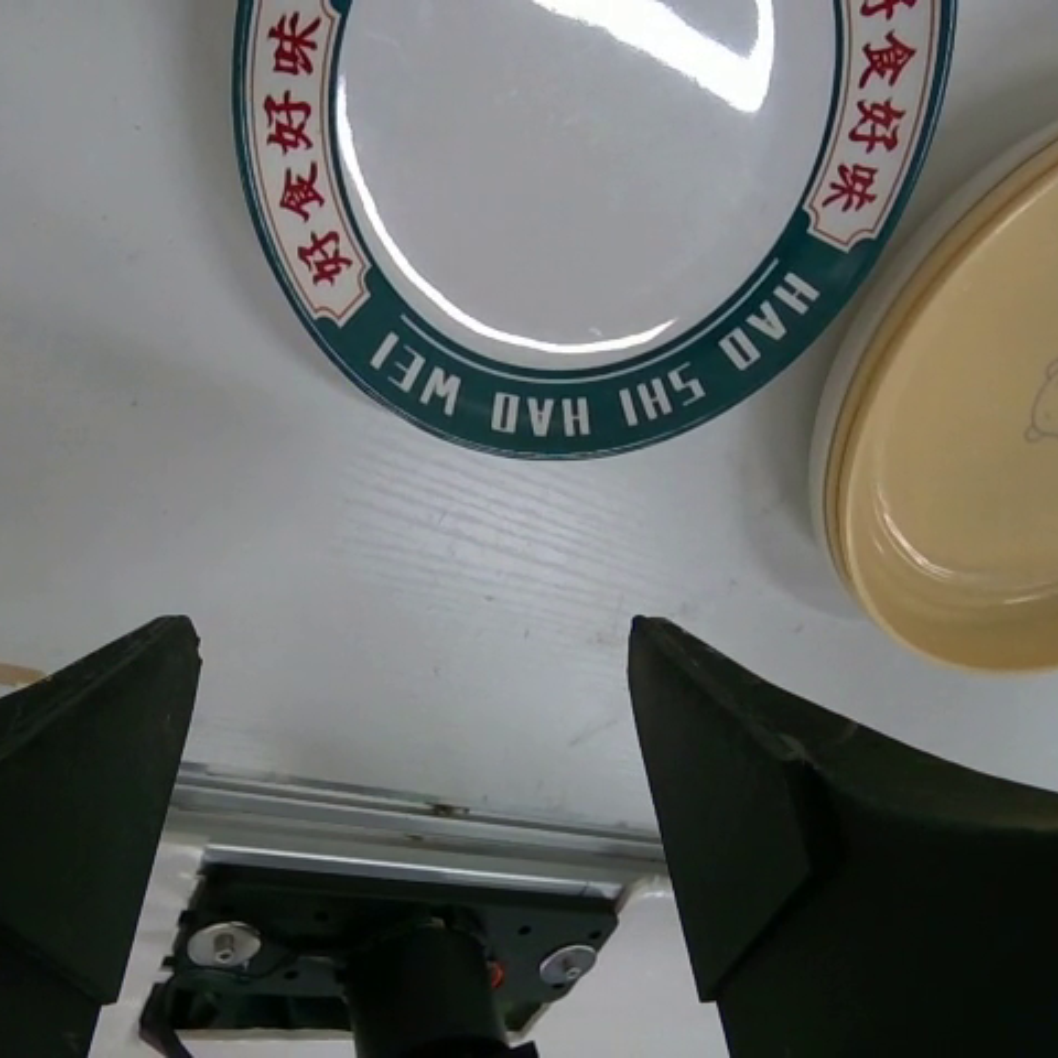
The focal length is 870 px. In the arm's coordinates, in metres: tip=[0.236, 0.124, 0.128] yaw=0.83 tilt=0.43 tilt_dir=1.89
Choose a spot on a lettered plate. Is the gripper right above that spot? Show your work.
Lettered plate: pixel (589, 199)
Spot straight below the gripper: (332, 401)
Error right in the picture ≈ 0.071 m
Error up in the picture ≈ 0.054 m
Picture right, in the arm's axes = (cos(yaw), sin(yaw)) = (cos(0.83), sin(0.83)) = (0.675, 0.738)
Picture up, in the arm's axes = (-sin(yaw), cos(yaw)) = (-0.738, 0.675)
Move = error right × picture right + error up × picture up = 0.071 × (0.675, 0.738) + 0.054 × (-0.738, 0.675) = (0.008, 0.089) m
Goal = tip + move = (0.236, 0.124) + (0.008, 0.089) = (0.244, 0.213) m
Distance to move = √(0.008² + 0.089²) = 0.089 m
Lined up (within 0.02 m)? 0.089 ≥ 0.02, so no
